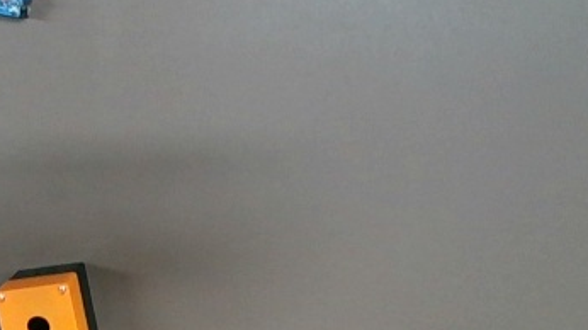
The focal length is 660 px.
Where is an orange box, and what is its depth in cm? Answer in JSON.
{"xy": [45, 307], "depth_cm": 60.8}
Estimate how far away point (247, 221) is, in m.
0.645
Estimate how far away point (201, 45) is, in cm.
61.3
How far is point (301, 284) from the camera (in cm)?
65.5
